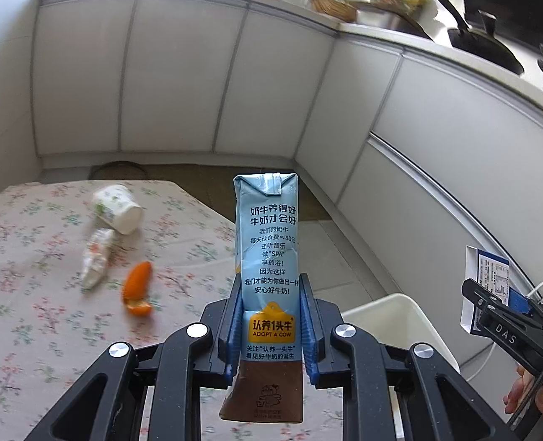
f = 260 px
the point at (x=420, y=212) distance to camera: 25.0 inches
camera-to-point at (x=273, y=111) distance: 40.7 inches
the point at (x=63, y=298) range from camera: 9.9 inches
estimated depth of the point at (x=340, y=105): 35.9 inches
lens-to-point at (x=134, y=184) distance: 18.4 inches
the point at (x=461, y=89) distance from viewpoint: 18.3 inches
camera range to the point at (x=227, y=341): 2.9 inches
